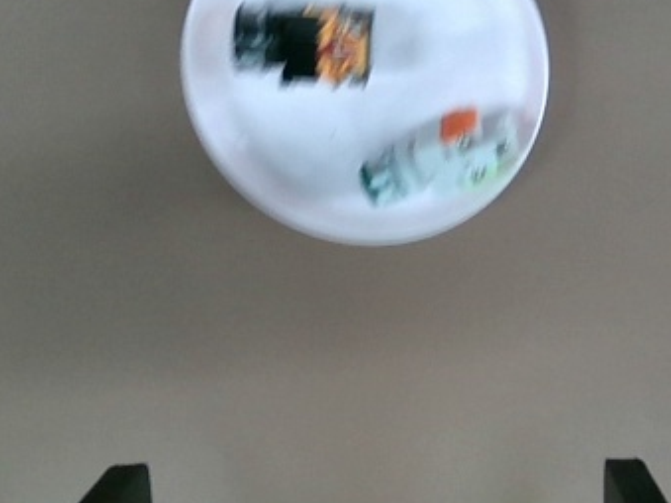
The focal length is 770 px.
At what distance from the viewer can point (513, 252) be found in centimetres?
44.2

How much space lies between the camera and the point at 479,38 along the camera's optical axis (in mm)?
377

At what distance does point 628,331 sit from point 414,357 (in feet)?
0.441

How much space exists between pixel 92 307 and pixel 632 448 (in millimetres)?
366

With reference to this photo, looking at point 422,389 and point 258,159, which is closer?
point 258,159

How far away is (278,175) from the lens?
16.96 inches

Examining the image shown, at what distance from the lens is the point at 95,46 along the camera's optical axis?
1.374ft

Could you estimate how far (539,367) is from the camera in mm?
481

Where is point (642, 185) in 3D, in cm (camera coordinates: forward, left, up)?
(40.7, -17.0, 3.6)

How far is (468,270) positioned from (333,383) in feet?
0.408

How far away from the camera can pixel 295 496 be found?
573 mm

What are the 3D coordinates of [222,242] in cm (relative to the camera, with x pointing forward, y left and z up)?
(47.0, 6.6, 0.6)

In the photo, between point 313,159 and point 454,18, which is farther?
point 313,159

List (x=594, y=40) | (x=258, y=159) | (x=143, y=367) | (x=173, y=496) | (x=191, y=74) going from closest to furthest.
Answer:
(x=594, y=40) → (x=191, y=74) → (x=258, y=159) → (x=143, y=367) → (x=173, y=496)

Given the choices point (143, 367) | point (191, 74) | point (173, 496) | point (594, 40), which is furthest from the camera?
point (173, 496)

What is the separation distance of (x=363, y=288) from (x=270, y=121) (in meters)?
0.119

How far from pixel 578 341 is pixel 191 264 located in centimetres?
24.3

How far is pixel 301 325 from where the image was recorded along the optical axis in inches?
19.40

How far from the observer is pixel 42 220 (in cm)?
48.2

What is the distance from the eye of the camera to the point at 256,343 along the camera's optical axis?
1.659 ft

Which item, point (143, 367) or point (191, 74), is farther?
point (143, 367)

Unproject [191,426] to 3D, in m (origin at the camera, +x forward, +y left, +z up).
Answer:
(0.553, 0.097, -0.120)

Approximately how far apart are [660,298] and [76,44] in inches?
14.18
